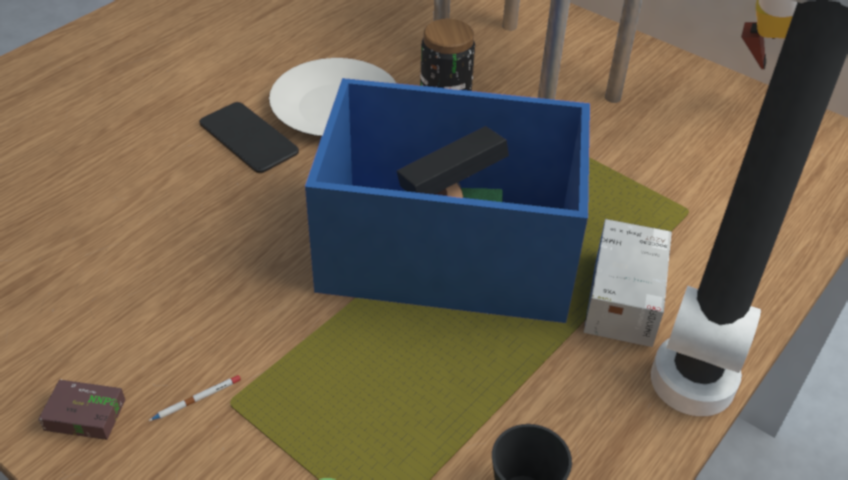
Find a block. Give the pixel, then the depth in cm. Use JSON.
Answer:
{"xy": [453, 162], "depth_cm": 106.5}

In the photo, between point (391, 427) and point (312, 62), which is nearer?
point (391, 427)

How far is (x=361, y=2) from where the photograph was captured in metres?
1.579

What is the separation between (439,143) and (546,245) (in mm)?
238

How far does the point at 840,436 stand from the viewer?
187.0cm

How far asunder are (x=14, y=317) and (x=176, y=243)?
20.5 cm

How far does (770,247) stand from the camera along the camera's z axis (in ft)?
2.931

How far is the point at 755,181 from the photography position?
2.828 ft

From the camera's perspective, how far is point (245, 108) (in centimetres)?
135.1

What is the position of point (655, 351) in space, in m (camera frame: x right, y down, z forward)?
(0.265, 0.128, 1.064)

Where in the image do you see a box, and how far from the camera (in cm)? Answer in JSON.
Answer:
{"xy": [629, 283], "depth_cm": 104.9}

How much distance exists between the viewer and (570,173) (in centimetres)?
116.5

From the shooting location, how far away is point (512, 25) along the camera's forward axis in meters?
1.522

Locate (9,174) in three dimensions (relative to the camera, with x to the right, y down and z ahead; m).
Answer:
(-0.557, -0.088, 1.249)

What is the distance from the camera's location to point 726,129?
53.47 inches

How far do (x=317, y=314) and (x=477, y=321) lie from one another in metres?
0.187

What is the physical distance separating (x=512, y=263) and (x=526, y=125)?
0.643 ft

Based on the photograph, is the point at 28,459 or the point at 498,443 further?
the point at 28,459

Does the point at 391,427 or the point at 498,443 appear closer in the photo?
the point at 498,443
